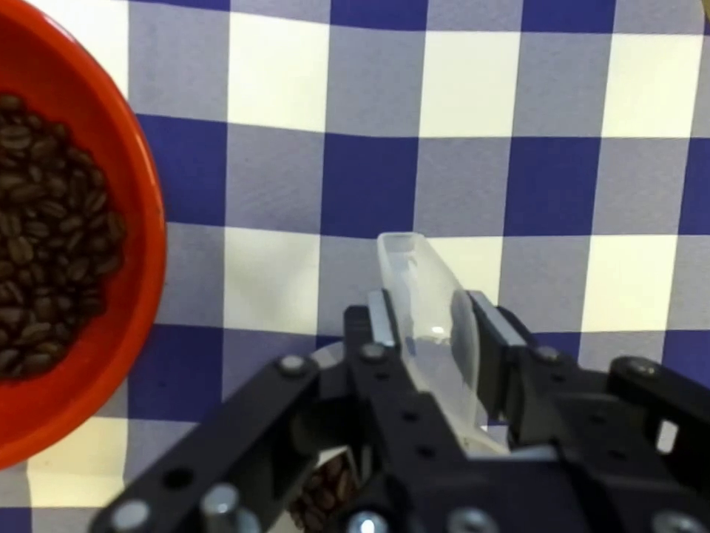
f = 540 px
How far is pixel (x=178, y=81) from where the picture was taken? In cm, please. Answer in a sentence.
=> Pixel (x=178, y=81) appears at a camera distance of 22.7 cm.
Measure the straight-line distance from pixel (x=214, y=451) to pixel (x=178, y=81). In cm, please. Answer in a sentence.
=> Between pixel (x=214, y=451) and pixel (x=178, y=81), the distance is 18.0 cm.
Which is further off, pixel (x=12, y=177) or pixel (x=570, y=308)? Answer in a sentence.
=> Of pixel (x=12, y=177) and pixel (x=570, y=308), the more distant from the viewpoint is pixel (x=570, y=308).
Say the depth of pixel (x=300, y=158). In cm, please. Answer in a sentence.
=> From the viewpoint of this photo, pixel (x=300, y=158) is 23.8 cm away.
